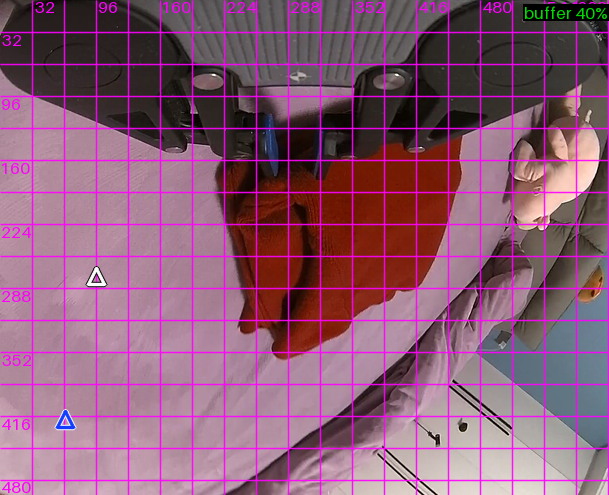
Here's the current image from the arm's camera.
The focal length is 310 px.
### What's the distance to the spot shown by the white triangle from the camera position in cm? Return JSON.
{"value_cm": 14.7}

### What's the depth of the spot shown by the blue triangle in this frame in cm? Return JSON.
{"value_cm": 16.9}

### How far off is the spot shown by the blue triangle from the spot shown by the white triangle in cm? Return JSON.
{"value_cm": 15.6}

